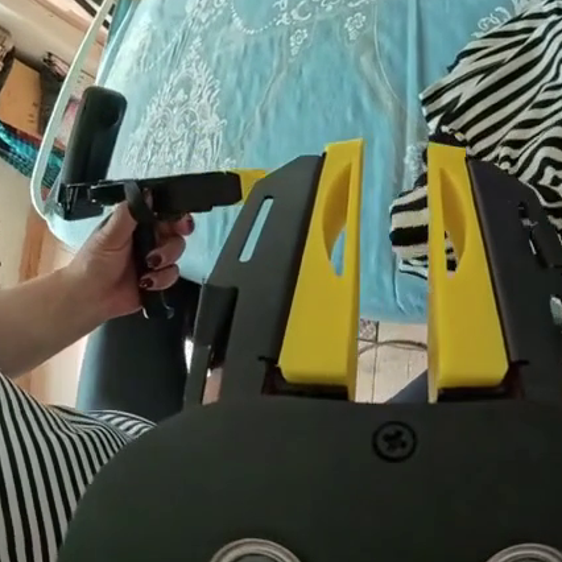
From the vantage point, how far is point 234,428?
6.0 cm

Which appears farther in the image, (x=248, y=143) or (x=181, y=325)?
(x=181, y=325)

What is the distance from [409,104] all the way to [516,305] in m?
0.372

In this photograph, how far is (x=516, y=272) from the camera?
0.228ft

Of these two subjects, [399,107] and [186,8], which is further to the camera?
[186,8]

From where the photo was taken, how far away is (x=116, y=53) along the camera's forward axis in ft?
3.246

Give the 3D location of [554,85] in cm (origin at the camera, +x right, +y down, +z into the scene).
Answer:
(25.1, -16.9, 24.0)

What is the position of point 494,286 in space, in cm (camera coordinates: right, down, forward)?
(4.4, 0.3, 7.0)

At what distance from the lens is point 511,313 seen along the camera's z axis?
6.5 centimetres

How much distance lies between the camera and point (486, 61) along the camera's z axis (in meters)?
0.288

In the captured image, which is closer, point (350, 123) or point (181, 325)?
point (350, 123)

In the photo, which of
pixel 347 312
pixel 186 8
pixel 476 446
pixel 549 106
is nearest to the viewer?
pixel 476 446

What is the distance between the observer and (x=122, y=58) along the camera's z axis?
0.948 m

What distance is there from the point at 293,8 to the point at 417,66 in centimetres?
29.6

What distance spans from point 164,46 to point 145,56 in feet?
0.299

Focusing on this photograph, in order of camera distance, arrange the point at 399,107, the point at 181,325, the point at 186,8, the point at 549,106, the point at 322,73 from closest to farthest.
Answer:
the point at 549,106 < the point at 399,107 < the point at 322,73 < the point at 181,325 < the point at 186,8

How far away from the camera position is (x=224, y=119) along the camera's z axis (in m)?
0.578

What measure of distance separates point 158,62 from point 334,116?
59.6cm

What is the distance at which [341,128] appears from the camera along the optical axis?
42.4 cm

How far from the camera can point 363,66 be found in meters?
0.408

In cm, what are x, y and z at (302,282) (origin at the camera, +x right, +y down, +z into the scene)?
(0.5, 0.0, 8.1)

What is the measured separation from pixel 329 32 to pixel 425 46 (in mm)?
170

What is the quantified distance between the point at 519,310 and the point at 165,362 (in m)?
0.575
